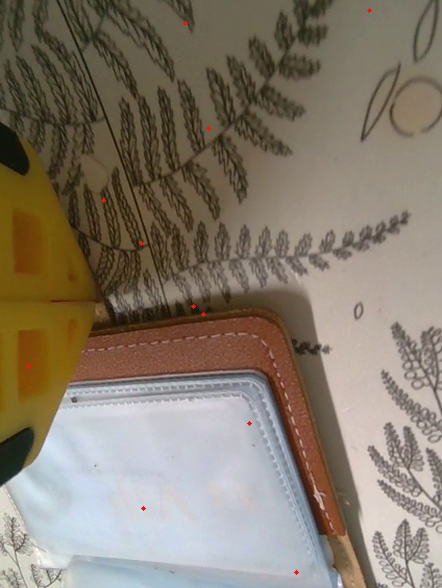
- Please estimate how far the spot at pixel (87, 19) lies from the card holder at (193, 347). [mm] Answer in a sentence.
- The direct distance between the spot at pixel (87, 19) and the card holder at (193, 347) works out to 62mm.
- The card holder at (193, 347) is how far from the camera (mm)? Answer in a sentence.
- Judging by eye, the card holder at (193, 347) is 83mm from the camera.
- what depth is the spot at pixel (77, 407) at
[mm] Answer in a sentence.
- From where the picture was taken, the spot at pixel (77, 407) is about 100mm away.
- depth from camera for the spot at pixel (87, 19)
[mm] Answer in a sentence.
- Measured from the camera, the spot at pixel (87, 19) is 69mm away.
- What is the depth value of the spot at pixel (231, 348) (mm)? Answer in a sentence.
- The range from the camera to the spot at pixel (231, 348) is 79mm.
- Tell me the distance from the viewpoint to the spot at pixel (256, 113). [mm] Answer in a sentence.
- The camera is separated from the spot at pixel (256, 113) by 65mm.
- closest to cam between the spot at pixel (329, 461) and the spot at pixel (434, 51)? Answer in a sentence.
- In this photo, of the spot at pixel (329, 461) and the spot at pixel (434, 51), the one closer to the camera is the spot at pixel (434, 51).
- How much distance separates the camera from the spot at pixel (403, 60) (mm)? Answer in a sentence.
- From the lens, the spot at pixel (403, 60) is about 55mm away.
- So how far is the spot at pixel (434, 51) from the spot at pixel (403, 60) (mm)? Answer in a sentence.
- Taking depth into account, the spot at pixel (434, 51) and the spot at pixel (403, 60) are 4mm apart.
